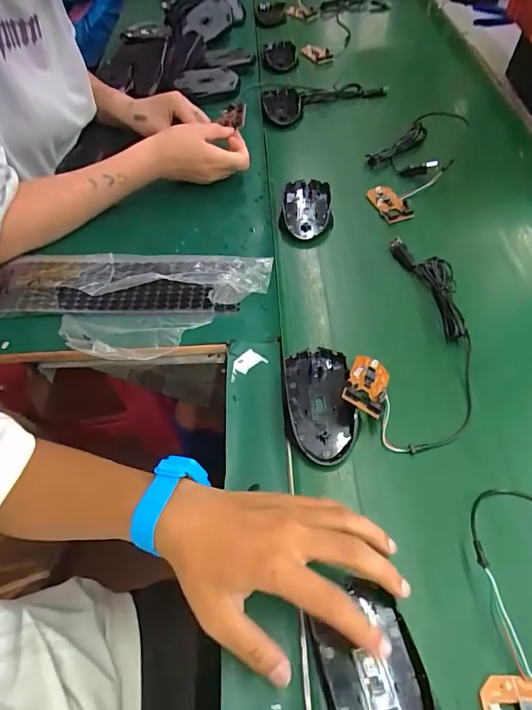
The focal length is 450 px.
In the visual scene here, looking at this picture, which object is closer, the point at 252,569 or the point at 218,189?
the point at 252,569

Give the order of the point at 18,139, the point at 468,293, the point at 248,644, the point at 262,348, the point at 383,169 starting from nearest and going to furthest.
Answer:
the point at 248,644 → the point at 262,348 → the point at 18,139 → the point at 383,169 → the point at 468,293

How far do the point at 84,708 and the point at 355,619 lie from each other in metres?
0.261

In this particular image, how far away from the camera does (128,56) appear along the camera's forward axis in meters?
0.885

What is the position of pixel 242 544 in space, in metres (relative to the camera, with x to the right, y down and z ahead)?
(-0.015, 0.120, 0.283)

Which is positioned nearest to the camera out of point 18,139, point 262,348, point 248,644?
point 248,644

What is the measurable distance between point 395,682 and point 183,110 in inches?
26.56

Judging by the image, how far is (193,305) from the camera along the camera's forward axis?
47.0cm

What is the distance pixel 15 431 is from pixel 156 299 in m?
0.187

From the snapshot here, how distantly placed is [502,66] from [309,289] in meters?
0.651

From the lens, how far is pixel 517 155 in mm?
653

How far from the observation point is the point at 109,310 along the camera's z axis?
0.468 m

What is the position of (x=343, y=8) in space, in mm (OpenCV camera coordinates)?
(178, -793, 1025)

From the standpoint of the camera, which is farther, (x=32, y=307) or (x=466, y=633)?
(x=32, y=307)

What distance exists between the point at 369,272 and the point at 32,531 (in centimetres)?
50.3

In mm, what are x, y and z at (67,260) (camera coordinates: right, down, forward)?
(-229, -108, 516)

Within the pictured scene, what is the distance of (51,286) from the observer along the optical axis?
47.7 centimetres

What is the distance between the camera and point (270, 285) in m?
0.485

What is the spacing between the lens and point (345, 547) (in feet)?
0.938

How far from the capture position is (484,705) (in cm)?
27.8

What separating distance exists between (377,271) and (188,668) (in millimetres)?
504

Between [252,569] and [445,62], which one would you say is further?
[445,62]

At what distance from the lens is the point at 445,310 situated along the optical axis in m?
0.470
